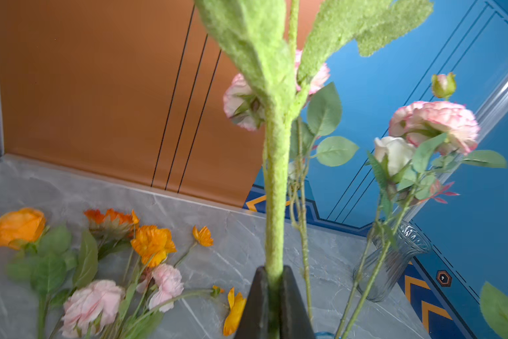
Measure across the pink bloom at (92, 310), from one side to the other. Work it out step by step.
Real size ~ 6.4 cm
Edge pixels: (77, 290), (103, 326)
Size in pixels = sqrt((103 - 77)**2 + (326 - 290)**2) = 44 px
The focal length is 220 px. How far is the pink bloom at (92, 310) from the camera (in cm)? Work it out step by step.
Distance = focal length * real size / size in pixels = 220 * 6.4 / 44 = 32.0 cm
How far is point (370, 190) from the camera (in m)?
0.801
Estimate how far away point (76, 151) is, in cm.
55.6
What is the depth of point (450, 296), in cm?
66.6
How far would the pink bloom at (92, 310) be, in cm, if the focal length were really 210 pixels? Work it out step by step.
Distance = focal length * real size / size in pixels = 210 * 6.4 / 44 = 30.5 cm
